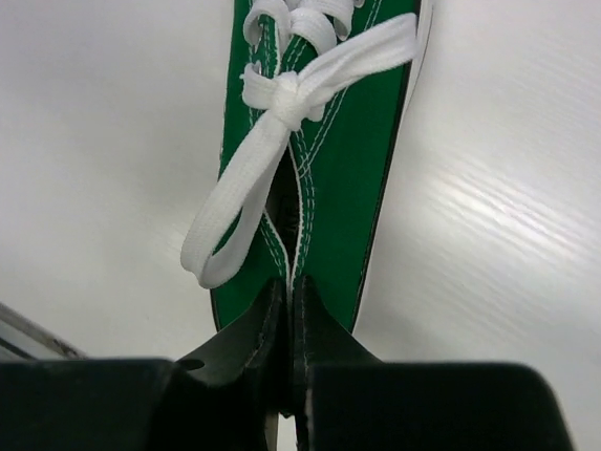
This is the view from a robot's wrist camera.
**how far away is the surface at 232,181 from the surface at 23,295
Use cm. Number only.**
19.5

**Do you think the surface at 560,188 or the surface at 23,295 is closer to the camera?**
surface at 560,188

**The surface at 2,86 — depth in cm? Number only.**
23.8

